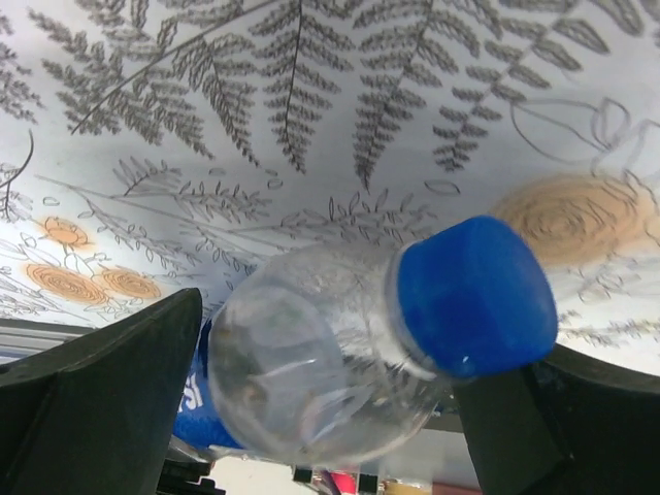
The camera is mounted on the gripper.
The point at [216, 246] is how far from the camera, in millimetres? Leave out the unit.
149
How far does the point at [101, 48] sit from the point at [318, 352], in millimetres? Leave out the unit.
84
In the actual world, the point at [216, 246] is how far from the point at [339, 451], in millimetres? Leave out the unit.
83
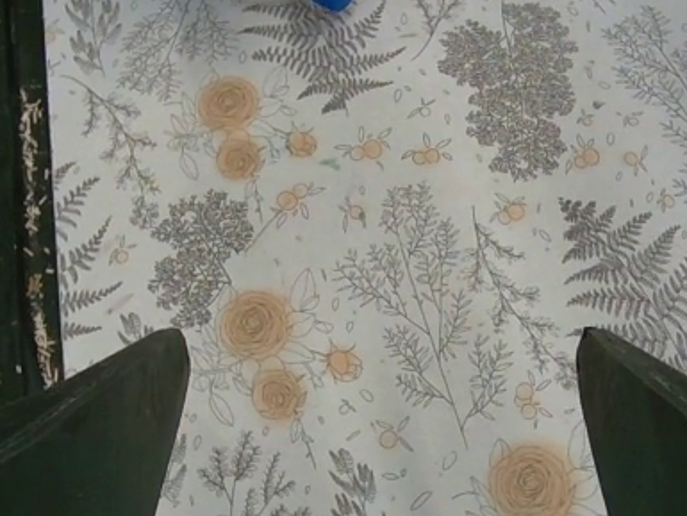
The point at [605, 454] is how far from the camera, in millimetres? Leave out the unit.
127
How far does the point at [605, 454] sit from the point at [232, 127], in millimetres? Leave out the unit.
358
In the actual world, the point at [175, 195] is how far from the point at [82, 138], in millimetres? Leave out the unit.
76
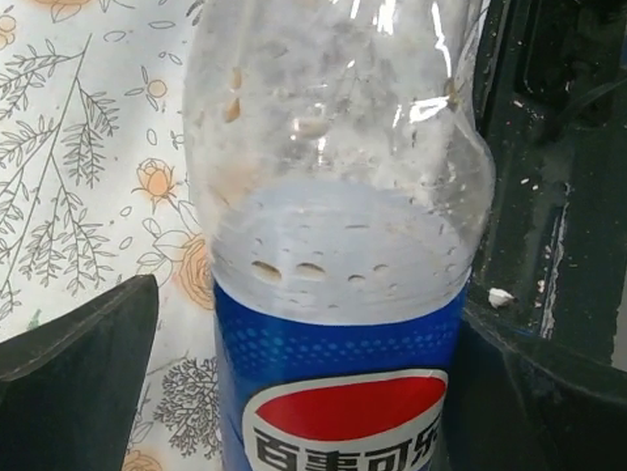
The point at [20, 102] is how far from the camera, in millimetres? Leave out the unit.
236
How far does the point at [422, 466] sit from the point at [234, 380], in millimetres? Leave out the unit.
47
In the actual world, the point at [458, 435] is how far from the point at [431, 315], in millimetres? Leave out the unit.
48
